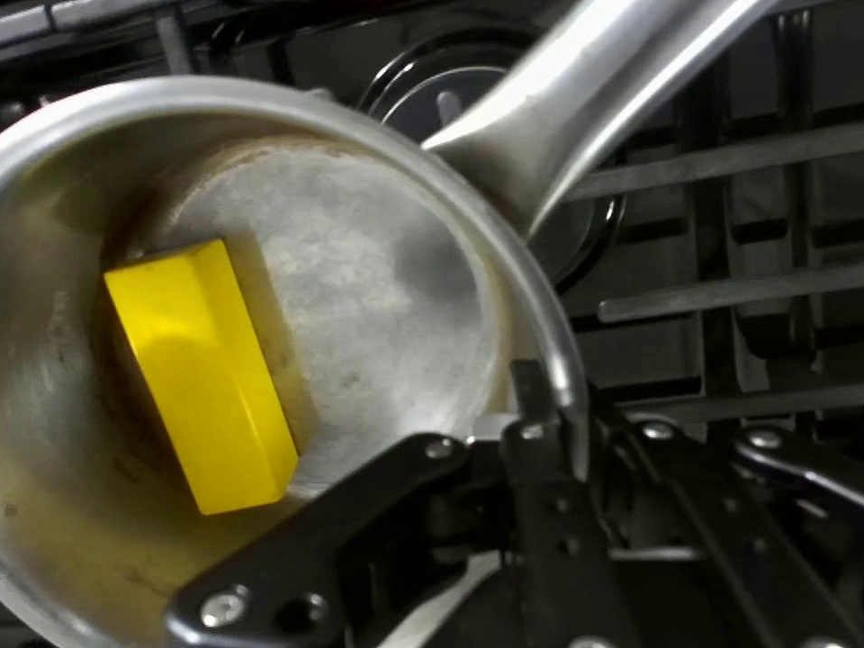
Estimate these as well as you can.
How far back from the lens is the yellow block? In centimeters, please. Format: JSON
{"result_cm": 19.9}
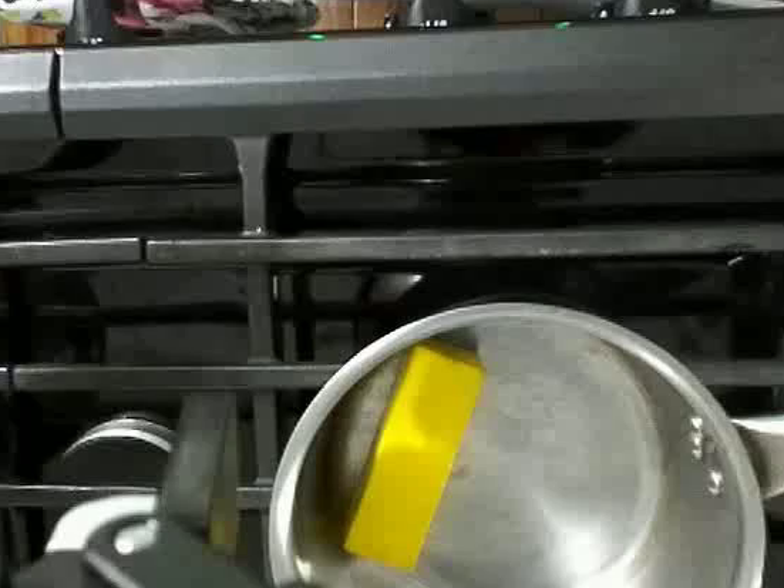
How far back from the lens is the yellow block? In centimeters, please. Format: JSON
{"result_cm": 37.9}
